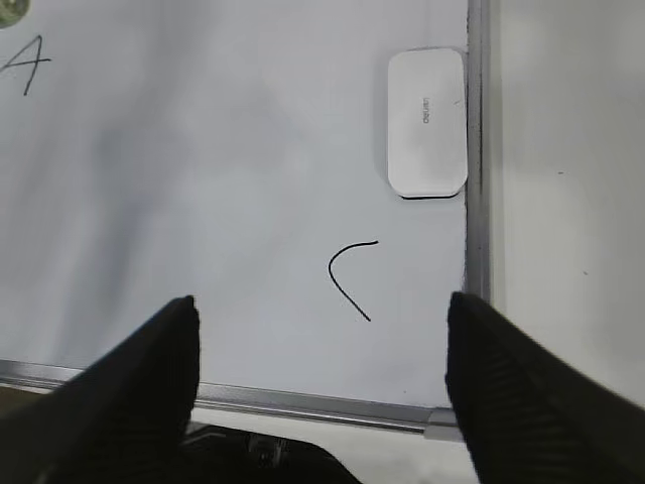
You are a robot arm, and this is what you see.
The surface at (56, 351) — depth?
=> 43.0 cm
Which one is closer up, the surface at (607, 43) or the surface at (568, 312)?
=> the surface at (568, 312)
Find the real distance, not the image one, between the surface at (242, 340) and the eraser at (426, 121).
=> 22.8 cm
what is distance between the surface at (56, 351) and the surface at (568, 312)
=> 41.6 cm
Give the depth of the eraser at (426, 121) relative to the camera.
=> 39.2 cm
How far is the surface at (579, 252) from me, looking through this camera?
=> 37.5 cm
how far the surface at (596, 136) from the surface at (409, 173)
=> 15.5 cm
